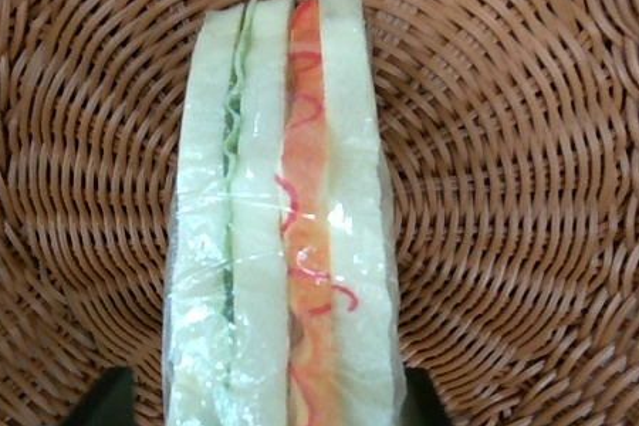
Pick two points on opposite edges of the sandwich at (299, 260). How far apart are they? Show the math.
True size ≈ 5.2 cm
Endpoints: (168, 260), (394, 260)
Size in the image = 394 − 168 = 226 px
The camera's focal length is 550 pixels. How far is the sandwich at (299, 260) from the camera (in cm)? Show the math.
Distance from the camera = focal length × true size ÷ size in the image = 550 × 5.2 ÷ 226 = 12.7 cm
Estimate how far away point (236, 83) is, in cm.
14.1
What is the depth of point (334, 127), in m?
0.13
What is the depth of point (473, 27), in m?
0.17
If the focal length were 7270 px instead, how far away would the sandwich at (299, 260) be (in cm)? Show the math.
Distance from the camera = focal length × true size ÷ size in the image = 7270 × 5.2 ÷ 226 = 167.3 cm
